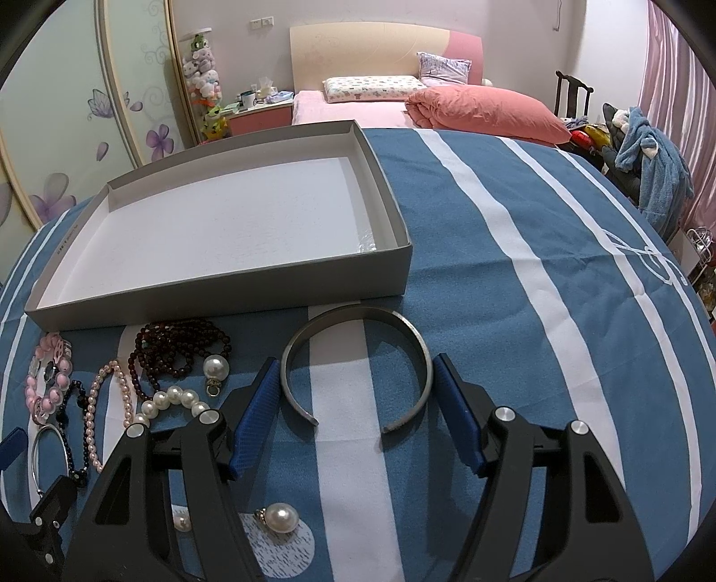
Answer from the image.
Say the depth of the pink quilt seen at (x=483, y=114). [centimetres]
Answer: 84.7 centimeters
When you look at this photo, can you tell me which of the two, the spot at (x=389, y=151) or the spot at (x=509, y=268), is positioned farther away from the camera that took it?
Answer: the spot at (x=389, y=151)
If I'm looking through this camera, how far away is the spot at (x=159, y=408)? [centimetres]
Answer: 10.3 centimeters
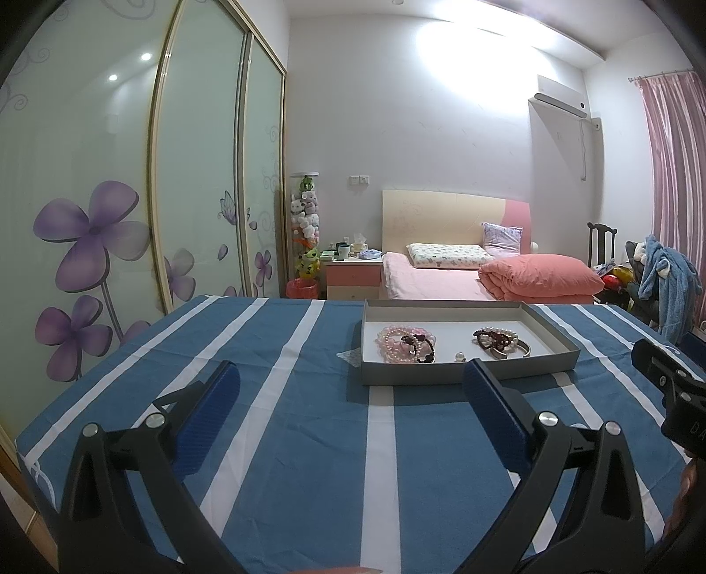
Say the depth of the pink bed seen at (x=486, y=278). [centimetres]
Answer: 157.7 centimeters
When you look at this photo, can you tell me which of the two, the spot at (x=211, y=303) or the nightstand seen at (x=353, y=276), is positioned farther away from the camera that took it?
Answer: the nightstand seen at (x=353, y=276)
If I'm looking through this camera, how far away is the spot at (x=492, y=104)? [centimetres]
Answer: 192.5 centimeters
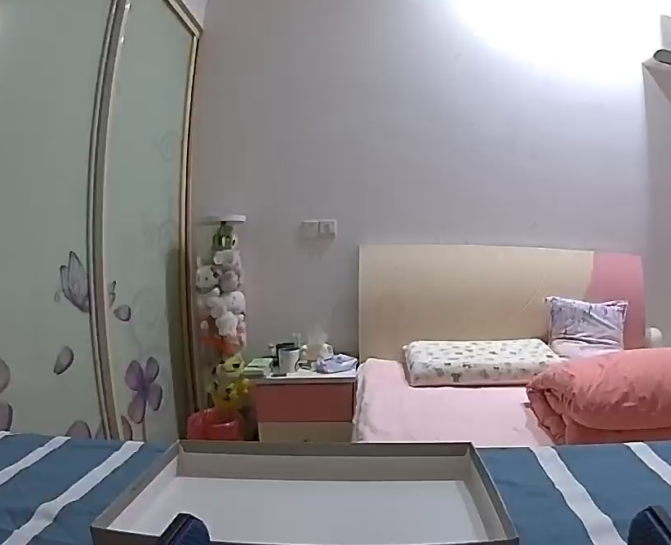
Say the depth of the spot at (x=656, y=85). [centimetres]
Answer: 234.3 centimeters
When you look at this photo, can you tell me which of the two, the spot at (x=286, y=139) or the spot at (x=153, y=392), is positioned farther away from the camera that took it?
Answer: the spot at (x=286, y=139)
If I'm looking through this camera, how far away is the spot at (x=474, y=293)? [centimetres]
Answer: 235.7 centimeters
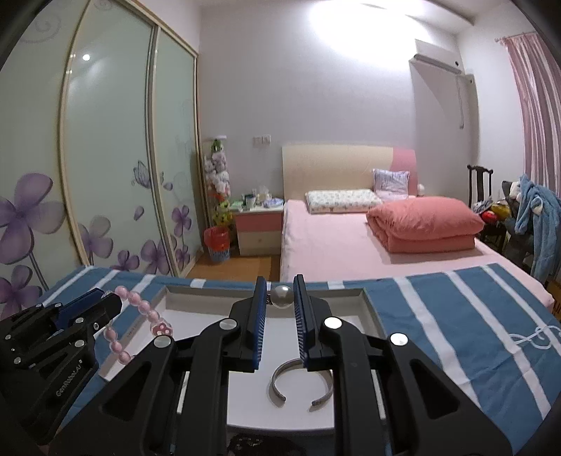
Say the depth of the pink-and-cream nightstand seen at (x=257, y=228). [centimetres]
Answer: 200.4 centimeters
When you look at this photo, can you tell me which of the two, the bed seen at (x=350, y=241) or the blue-and-white striped cloth seen at (x=455, y=315), is positioned farther away from the camera that took it?
Answer: the bed
If I'm looking through this camera, how far away is the spot at (x=343, y=292)? [centimetres]
Answer: 30.7 centimeters
